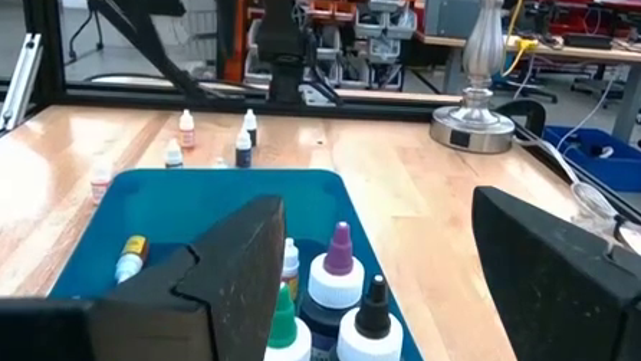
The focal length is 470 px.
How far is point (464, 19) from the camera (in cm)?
220.5
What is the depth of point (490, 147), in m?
0.676
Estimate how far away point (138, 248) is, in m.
0.362
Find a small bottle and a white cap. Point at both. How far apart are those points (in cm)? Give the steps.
Small bottle: pixel (127, 261), depth ≈ 35.0 cm
White cap: pixel (370, 357), depth ≈ 18.9 cm
Gap across the image ≈ 17.1 cm
Depth gap = 35.0 - 18.9 = 16.1 cm
Distance = √(gap across the image² + depth gap²) = √(17.1² + 16.1²) = 23.5 cm
